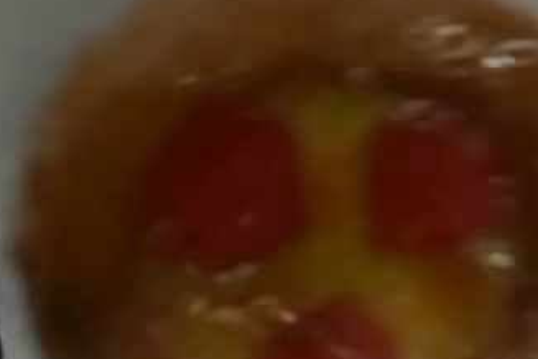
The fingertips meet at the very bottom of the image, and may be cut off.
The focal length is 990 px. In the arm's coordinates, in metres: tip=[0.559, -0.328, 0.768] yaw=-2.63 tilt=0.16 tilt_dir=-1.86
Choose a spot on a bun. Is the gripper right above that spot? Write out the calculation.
Bun: at (326, 211)
Spot straight below the gripper: (390, 349)
Gap right in the image ~ -0.007 m
Gap up in the image ~ 0.018 m
Image right, in the arm's axes = (cos(yaw), sin(yaw)) = (cos(-2.63), sin(-2.63)) = (-0.872, -0.490)
Image up, in the arm's axes = (-sin(yaw), cos(yaw)) = (0.490, -0.872)
Move = gap right * image right + gap up * image up = -0.007 * (-0.872, -0.490) + 0.018 * (0.490, -0.872) = (0.015, -0.012) m
New position = tip + move = (0.559, -0.328) + (0.015, -0.012) = (0.574, -0.340) m
Distance to move = sqrt(0.015**2 + (-0.012)**2) = 0.019 m
Lined up (within 0.02 m)? 0.019 < 0.02, so yes
